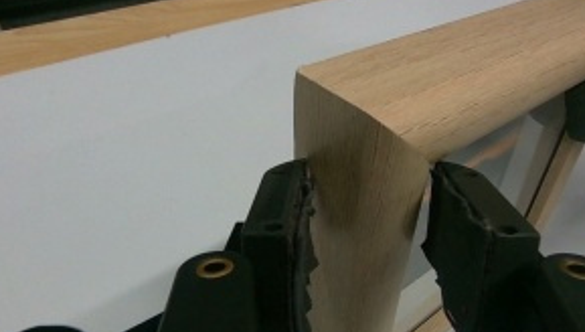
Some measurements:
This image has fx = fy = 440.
From where the picture was taken, the spot at pixel [397, 112] is about 8.4 centimeters away.
Along the camera's viewing axis, the spot at pixel [302, 239] is 8.1 centimeters out.
Measured in 3D, the distance from the spot at pixel [302, 239] to the spot at pixel [397, 112] is 3.0 centimeters.
The picture puts the spot at pixel [559, 164] at a depth of 16.7 centimeters.
Out of the spot at pixel [110, 284] and the spot at pixel [385, 322], closest to the camera is the spot at pixel [385, 322].
The direct distance between the spot at pixel [110, 284] and the spot at pixel [385, 322] works out to 12.3 centimeters.
The distance from the camera to the spot at pixel [349, 241] comes out to 9.8 centimeters.
In this image, the depth of the spot at pixel [177, 51] is roughly 32.1 centimeters.
